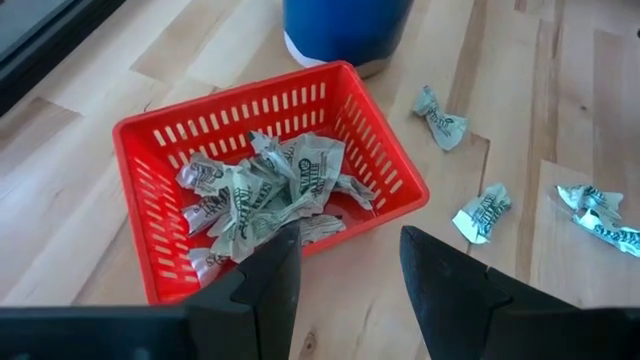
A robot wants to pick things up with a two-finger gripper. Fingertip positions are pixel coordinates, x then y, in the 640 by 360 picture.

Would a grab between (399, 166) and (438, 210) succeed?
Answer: No

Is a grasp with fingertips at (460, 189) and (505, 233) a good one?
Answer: Yes

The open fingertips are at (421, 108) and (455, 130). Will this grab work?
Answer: No

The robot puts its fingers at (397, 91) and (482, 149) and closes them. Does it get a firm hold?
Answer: Yes

